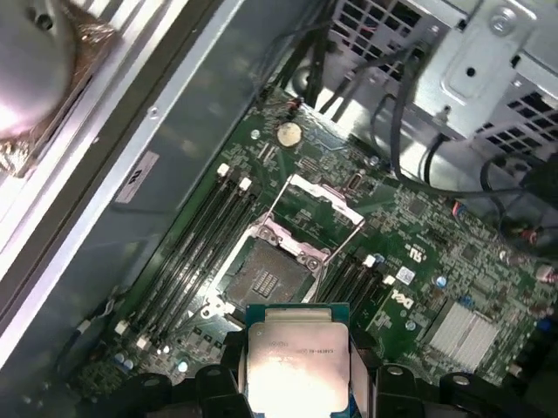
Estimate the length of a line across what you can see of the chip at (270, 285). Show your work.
True span ~ 4.9 cm
Opposite edges: (241, 267), (291, 298)
Apparent span = sqrt((291 - 241)**2 + (298 - 267)**2) = 59 px
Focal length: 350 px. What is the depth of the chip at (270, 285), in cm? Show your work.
Depth = focal length * true span / apparent span = 350 * 4.9 / 59 = 29.1 cm
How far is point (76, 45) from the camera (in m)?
0.297
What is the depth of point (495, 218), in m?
0.302
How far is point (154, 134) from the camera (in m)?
0.140
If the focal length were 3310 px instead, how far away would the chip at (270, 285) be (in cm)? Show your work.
Depth = focal length * true span / apparent span = 3310 * 4.9 / 59 = 274.9 cm
